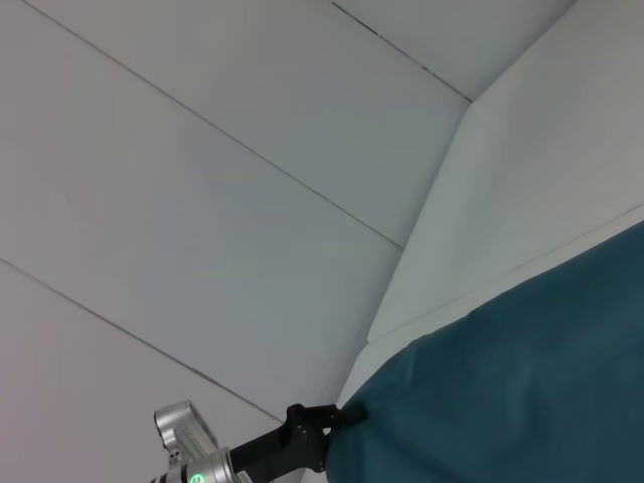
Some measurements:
In this image, the depth of point 350,281 is roughly 112.7 centimetres.
Point 55,261 has a depth from the camera of 95.3 centimetres.
Along the camera's viewing axis, point 545,56 is 103.7 centimetres out.
In this image, the depth of point 31,441 is roughly 88.4 centimetres.
